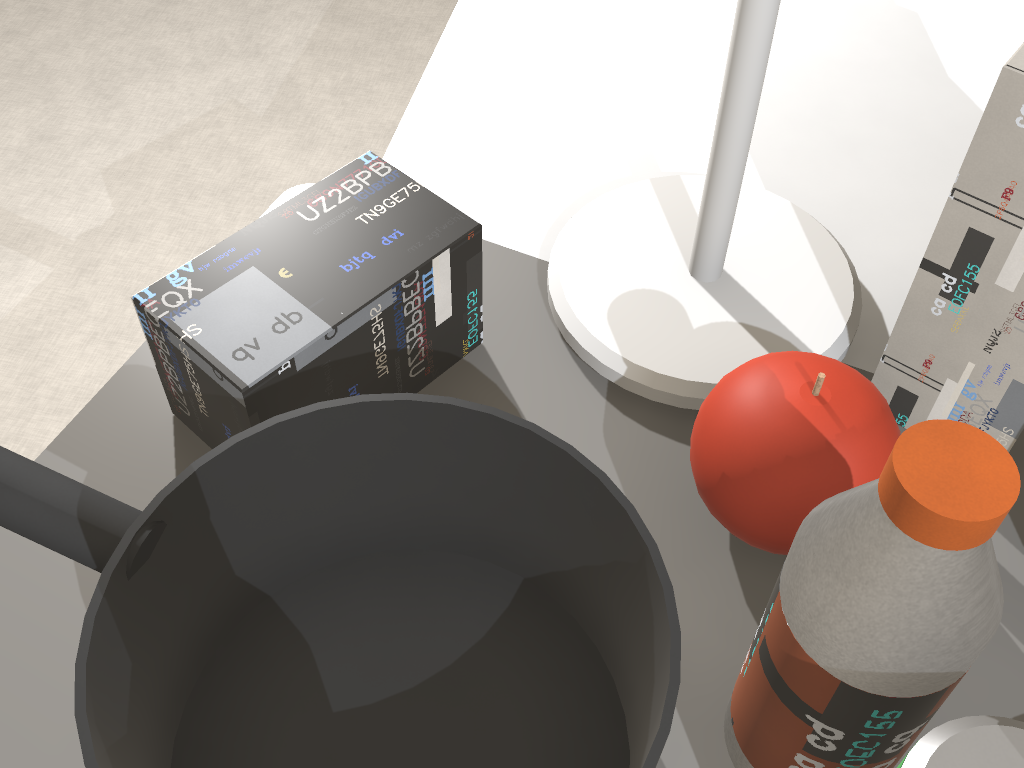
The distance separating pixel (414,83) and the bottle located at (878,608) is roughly 64.6 inches.
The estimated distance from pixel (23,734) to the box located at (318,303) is 7.3 inches.
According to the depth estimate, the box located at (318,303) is 16.7 inches from the camera.
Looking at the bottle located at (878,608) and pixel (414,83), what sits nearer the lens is the bottle located at (878,608).
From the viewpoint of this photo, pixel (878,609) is 11.1 inches away.
